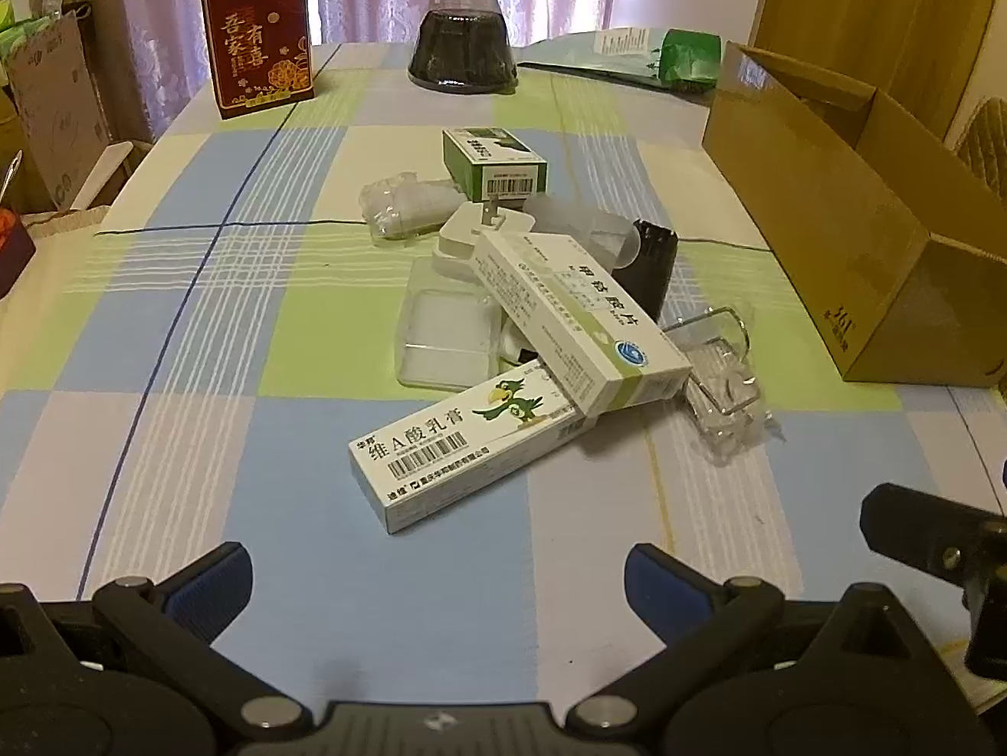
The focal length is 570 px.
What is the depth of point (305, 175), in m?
0.453
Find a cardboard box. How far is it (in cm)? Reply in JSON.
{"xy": [919, 281], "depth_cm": 24.9}
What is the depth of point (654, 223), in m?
0.423
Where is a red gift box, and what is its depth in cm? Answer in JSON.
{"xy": [254, 11], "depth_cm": 44.4}
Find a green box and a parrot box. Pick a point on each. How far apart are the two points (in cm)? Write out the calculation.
Green box: pixel (489, 163), depth ~ 37.1 cm
Parrot box: pixel (454, 447), depth ~ 25.9 cm
Offset across the image ~ 18.9 cm
Depth offset = 37.1 - 25.9 = 11.2 cm
Total distance = sqrt(offset across the image**2 + depth offset**2) = sqrt(18.9**2 + 11.2**2) = 22.0 cm
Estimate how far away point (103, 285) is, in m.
0.368
